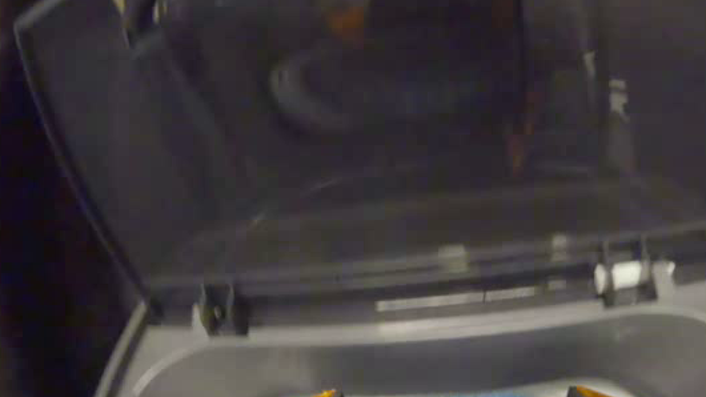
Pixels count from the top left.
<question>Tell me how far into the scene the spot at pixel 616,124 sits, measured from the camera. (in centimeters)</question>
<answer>Looks like 16.0cm.</answer>
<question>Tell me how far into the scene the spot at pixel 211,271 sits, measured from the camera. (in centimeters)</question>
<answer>Looks like 24.1cm.</answer>
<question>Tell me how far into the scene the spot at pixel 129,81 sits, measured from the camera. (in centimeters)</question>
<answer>Looks like 19.6cm.</answer>
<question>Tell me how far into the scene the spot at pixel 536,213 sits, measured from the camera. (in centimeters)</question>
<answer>Looks like 18.9cm.</answer>
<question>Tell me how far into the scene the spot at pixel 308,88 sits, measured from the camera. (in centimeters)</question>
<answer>Looks like 18.2cm.</answer>
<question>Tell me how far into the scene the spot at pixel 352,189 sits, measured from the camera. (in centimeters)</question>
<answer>Looks like 20.4cm.</answer>
